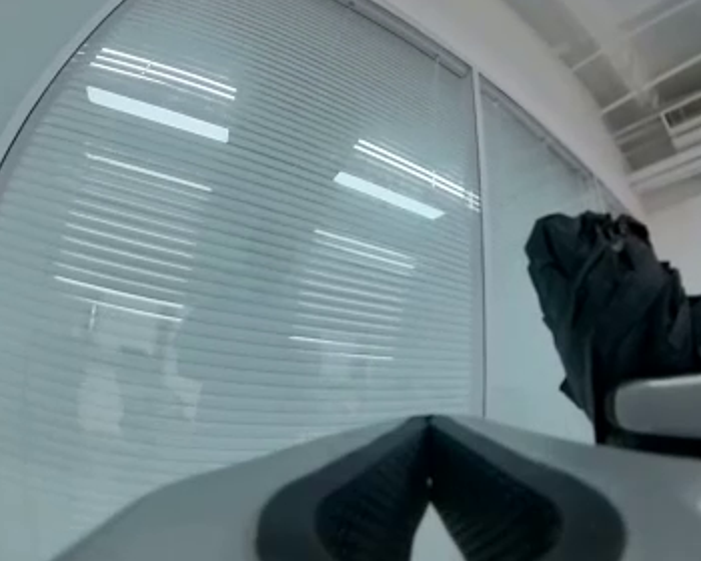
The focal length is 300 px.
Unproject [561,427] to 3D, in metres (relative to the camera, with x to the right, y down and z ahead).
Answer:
(0.779, 0.578, 0.910)

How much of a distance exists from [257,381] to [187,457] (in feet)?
0.614

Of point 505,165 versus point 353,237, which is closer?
point 353,237

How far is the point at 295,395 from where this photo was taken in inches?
22.96

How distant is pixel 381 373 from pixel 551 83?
2226mm

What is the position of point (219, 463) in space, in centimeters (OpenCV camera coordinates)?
(-24.7, 32.9, 49.8)

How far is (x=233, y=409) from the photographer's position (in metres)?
0.531

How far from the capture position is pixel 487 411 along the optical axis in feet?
2.517

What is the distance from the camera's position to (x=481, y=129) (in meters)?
1.017

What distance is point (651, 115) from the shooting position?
5.711 feet

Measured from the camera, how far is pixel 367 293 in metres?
0.690

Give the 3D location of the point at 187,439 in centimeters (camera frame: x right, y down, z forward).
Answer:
(-29.5, 27.7, 48.6)

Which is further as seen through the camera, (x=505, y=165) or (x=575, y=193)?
(x=575, y=193)

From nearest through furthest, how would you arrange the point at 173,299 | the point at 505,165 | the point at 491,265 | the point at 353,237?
the point at 173,299 → the point at 353,237 → the point at 491,265 → the point at 505,165

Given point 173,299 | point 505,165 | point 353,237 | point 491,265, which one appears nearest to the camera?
point 173,299

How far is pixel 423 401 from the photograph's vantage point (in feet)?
2.273

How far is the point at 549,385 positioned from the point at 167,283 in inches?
46.51

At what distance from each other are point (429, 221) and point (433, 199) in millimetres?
79

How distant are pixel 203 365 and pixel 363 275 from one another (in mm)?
377

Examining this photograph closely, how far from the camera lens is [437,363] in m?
0.731

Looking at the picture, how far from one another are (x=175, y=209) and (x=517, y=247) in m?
1.026

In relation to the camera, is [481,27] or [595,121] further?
[595,121]

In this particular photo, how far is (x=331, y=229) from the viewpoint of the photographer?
0.680 m
